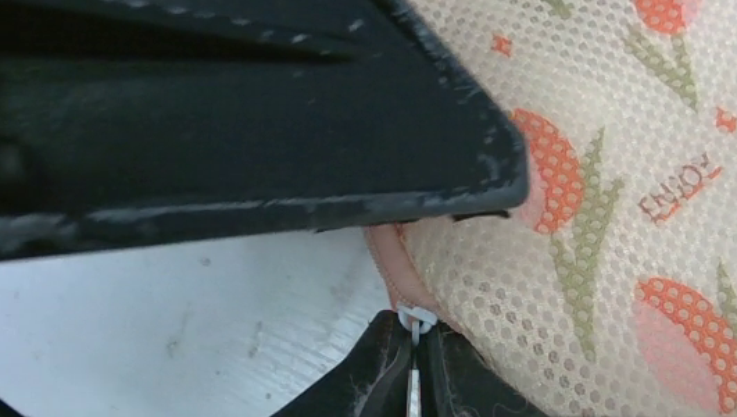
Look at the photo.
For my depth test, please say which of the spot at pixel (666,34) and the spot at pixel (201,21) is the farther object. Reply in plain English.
My answer is the spot at pixel (666,34).
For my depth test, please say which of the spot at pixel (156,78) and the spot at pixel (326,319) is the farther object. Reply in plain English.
My answer is the spot at pixel (326,319).
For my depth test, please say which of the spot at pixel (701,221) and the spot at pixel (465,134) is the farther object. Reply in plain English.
My answer is the spot at pixel (701,221).
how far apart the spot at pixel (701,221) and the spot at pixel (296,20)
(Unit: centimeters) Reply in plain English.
About 9.3 centimetres, straight-line.
